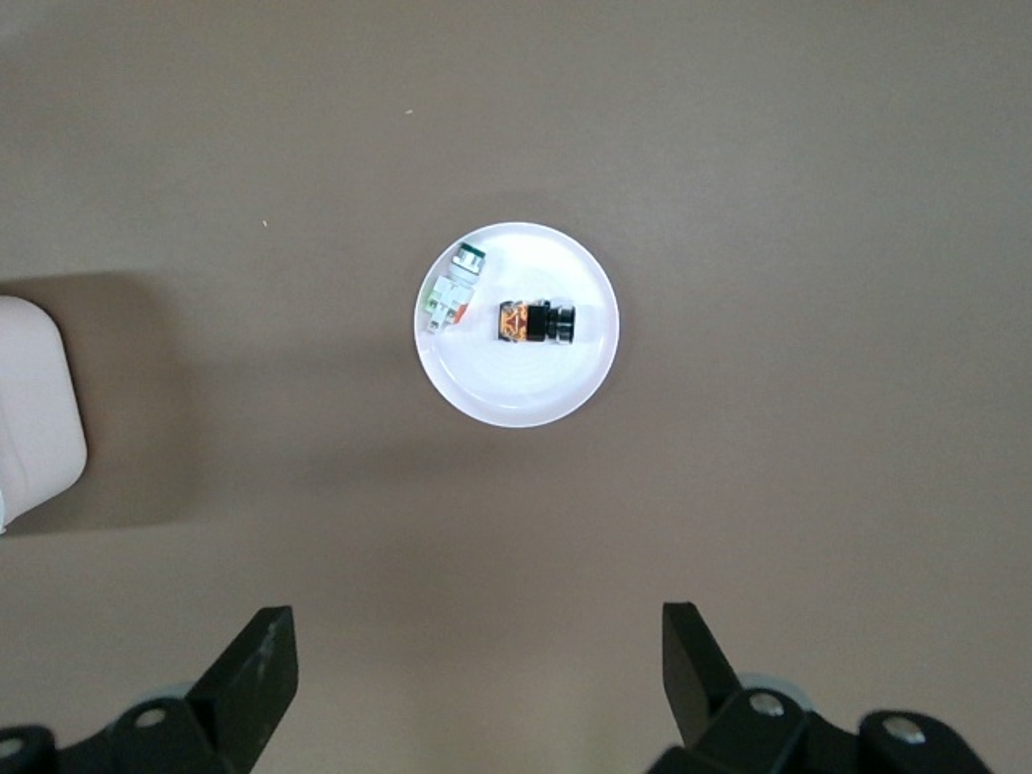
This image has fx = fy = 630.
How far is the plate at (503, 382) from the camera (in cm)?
57.1
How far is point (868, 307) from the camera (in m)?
0.556
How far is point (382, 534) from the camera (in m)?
0.625
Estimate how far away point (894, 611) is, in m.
0.607
